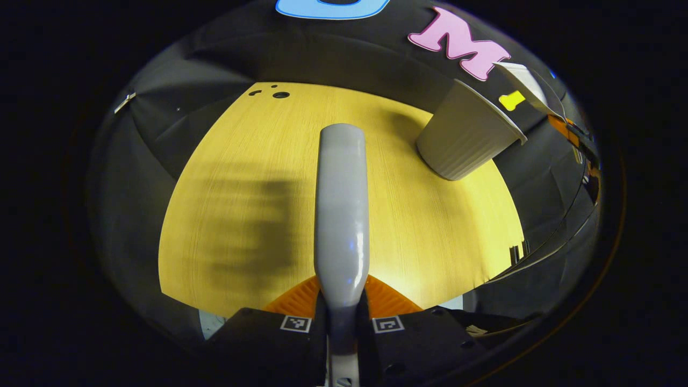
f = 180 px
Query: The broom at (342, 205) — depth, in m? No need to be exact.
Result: approx. 0.10m
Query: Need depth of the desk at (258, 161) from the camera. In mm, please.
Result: approx. 222mm
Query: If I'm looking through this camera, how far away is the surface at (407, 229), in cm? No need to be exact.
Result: approx. 23cm
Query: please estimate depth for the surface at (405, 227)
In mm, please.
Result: approx. 227mm
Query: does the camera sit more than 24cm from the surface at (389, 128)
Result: yes
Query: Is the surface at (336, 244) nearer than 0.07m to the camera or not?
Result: no
